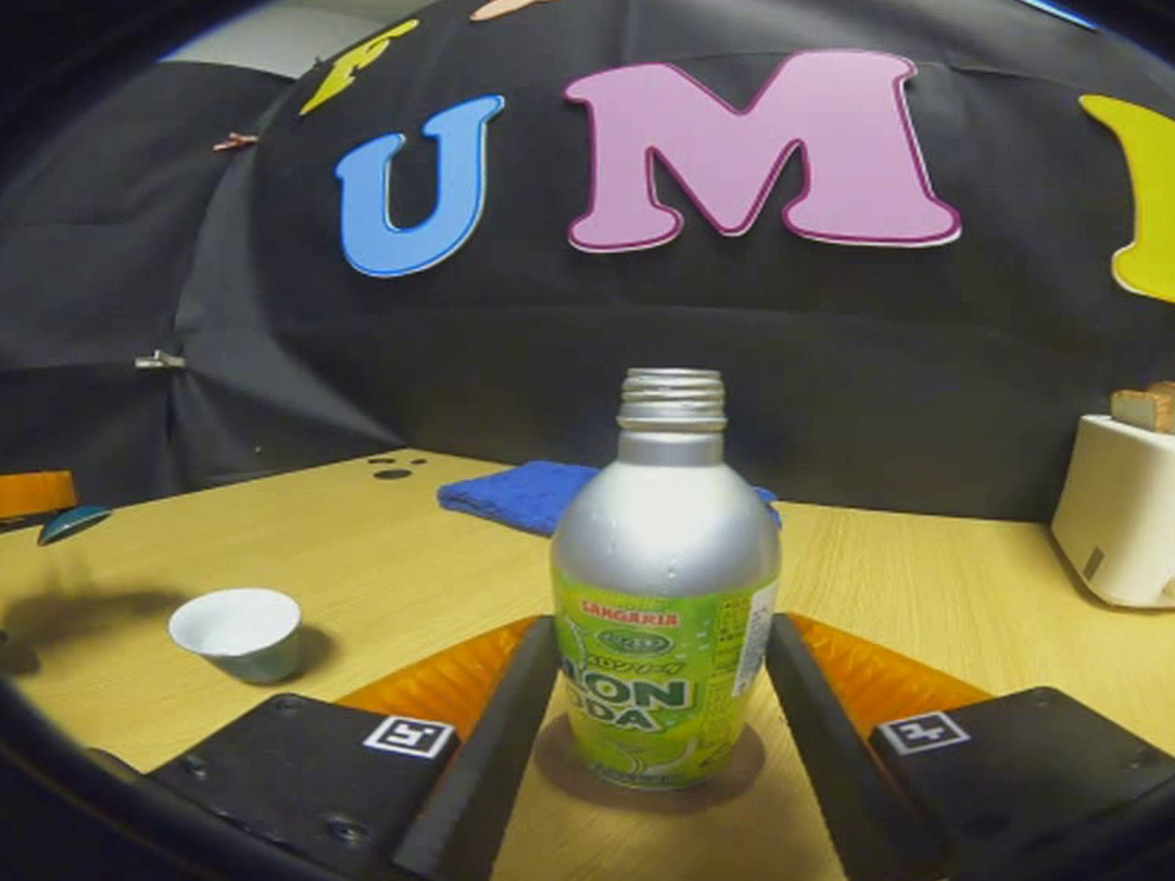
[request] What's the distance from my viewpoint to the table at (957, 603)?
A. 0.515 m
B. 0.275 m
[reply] B
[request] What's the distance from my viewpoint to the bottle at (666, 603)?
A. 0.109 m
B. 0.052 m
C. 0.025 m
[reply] A
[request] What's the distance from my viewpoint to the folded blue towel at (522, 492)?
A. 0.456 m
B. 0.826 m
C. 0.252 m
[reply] A
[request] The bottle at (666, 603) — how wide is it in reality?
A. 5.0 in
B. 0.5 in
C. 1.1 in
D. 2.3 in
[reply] D
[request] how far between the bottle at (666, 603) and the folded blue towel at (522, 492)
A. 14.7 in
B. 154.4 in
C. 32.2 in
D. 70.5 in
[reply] A
